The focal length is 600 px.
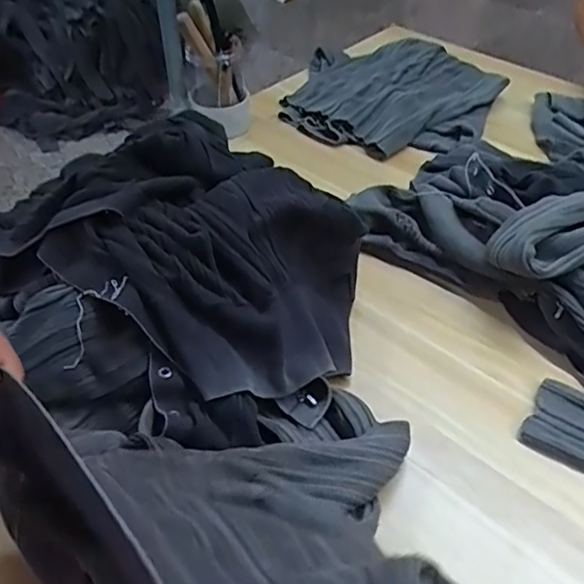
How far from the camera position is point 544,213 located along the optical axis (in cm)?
55.9

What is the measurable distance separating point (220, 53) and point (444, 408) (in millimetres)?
551

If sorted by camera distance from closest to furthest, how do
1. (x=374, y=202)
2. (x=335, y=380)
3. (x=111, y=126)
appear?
(x=335, y=380)
(x=374, y=202)
(x=111, y=126)

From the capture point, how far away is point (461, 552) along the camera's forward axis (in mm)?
422

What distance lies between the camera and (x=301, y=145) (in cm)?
91.0

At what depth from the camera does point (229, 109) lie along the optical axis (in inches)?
32.03

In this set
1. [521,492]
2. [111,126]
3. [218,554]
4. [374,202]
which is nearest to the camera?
[218,554]

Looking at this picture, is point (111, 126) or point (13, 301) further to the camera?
point (111, 126)

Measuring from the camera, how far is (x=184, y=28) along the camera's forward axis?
83.3 centimetres

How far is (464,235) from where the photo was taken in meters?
0.592

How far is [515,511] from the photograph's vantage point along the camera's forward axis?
45.1 cm

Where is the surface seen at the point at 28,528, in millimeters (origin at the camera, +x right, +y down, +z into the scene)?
(-175, 157, 402)

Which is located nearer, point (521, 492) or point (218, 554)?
point (218, 554)

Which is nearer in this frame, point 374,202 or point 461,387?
point 461,387

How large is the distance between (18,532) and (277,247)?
28.5 cm

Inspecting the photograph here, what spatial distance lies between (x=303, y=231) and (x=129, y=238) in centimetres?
14.7

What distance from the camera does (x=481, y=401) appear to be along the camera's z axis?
0.518 meters

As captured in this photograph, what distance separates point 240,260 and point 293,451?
6.34 inches

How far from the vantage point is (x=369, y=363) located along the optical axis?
0.548 m

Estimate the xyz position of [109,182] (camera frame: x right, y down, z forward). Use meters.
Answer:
(-0.156, -0.093, 0.517)

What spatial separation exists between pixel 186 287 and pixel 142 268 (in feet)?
0.123

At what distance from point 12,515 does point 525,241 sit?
0.453 m

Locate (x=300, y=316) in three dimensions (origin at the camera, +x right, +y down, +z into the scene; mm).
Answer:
(7, 20, 490)
